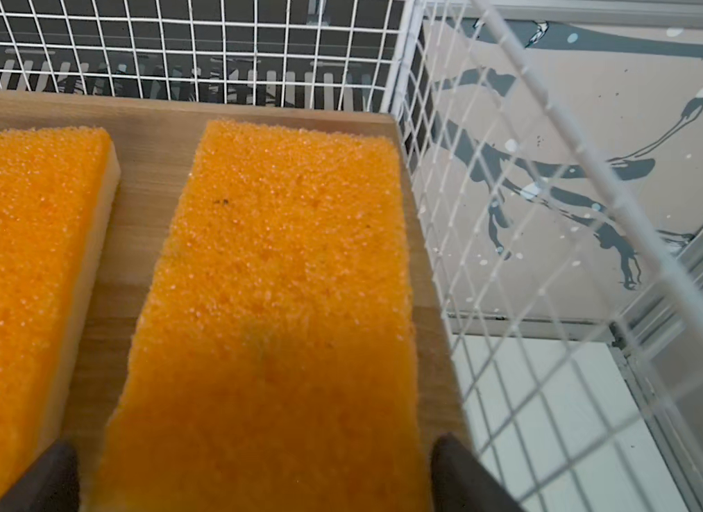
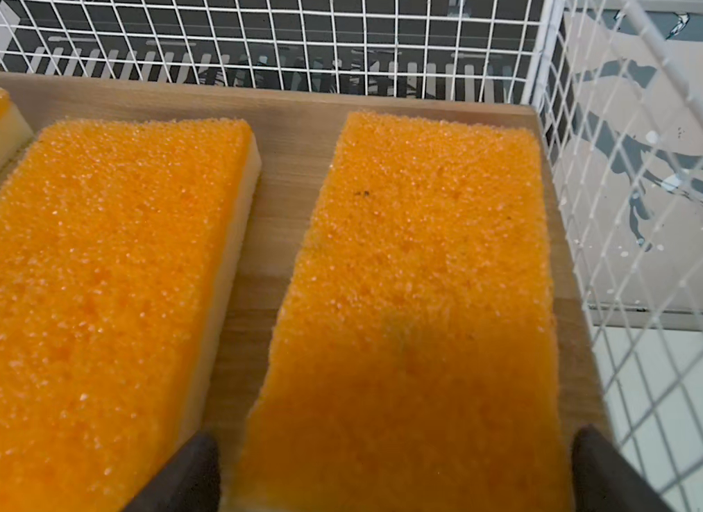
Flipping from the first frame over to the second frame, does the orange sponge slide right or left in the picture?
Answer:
right
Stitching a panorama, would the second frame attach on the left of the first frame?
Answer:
yes
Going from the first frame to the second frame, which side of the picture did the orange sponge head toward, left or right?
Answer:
right
